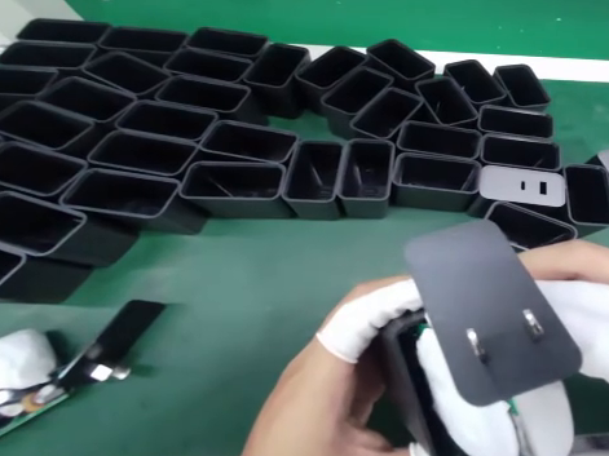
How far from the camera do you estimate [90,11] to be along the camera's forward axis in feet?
1.40

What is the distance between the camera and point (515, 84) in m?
0.27

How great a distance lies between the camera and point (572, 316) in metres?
0.10

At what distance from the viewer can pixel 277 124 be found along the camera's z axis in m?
0.34

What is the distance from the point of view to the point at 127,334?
299mm

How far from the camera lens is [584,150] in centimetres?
28.2

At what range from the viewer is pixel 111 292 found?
0.32m

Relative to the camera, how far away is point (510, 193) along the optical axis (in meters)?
0.23
